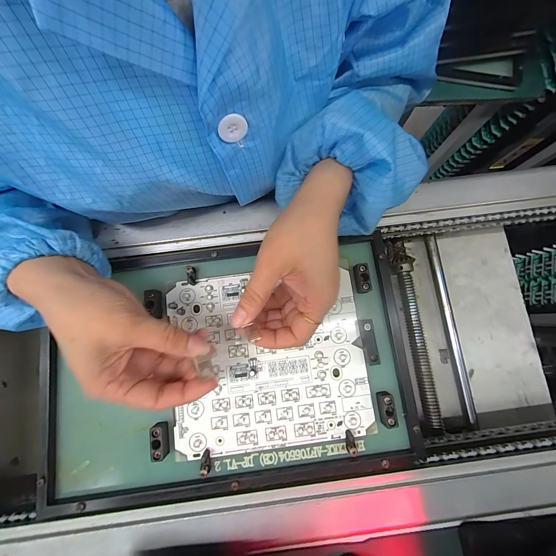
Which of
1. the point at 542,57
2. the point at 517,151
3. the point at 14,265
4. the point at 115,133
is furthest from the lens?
the point at 517,151

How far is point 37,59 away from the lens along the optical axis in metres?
0.133

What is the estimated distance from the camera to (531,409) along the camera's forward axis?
372 mm

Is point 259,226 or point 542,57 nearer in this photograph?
point 259,226

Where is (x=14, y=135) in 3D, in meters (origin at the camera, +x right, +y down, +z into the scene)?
(-0.159, -0.086, 0.162)

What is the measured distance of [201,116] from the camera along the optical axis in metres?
0.172

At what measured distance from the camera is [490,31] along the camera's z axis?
0.488 m

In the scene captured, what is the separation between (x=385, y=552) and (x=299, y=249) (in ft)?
0.963

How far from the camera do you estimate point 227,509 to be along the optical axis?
0.250m

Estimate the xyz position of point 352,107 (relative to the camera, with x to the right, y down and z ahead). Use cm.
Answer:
(5.2, -11.9, 18.9)

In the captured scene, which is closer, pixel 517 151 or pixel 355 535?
pixel 355 535

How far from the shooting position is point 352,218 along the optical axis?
0.249 meters

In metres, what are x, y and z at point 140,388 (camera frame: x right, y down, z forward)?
(-0.099, 0.080, 0.193)

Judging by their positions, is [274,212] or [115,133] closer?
[115,133]

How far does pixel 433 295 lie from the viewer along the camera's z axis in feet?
1.299

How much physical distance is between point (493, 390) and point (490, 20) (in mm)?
633

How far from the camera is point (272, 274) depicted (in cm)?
19.8

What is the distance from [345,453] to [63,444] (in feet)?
0.903

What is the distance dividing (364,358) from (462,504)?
0.158 m

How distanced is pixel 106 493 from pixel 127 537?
1.64 inches

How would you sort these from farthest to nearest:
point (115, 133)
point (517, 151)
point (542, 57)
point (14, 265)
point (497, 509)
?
point (517, 151) > point (542, 57) > point (497, 509) > point (14, 265) > point (115, 133)

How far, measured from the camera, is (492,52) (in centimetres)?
49.5

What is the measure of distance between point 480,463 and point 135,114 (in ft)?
1.354
